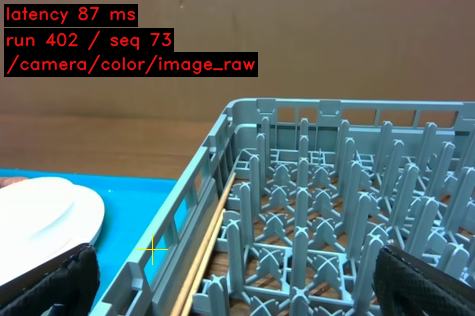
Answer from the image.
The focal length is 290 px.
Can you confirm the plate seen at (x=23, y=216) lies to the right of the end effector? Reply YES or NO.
NO
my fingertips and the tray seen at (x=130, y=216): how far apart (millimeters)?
Roughly 319mm
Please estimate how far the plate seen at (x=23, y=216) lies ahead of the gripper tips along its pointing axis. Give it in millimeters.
Roughly 184mm
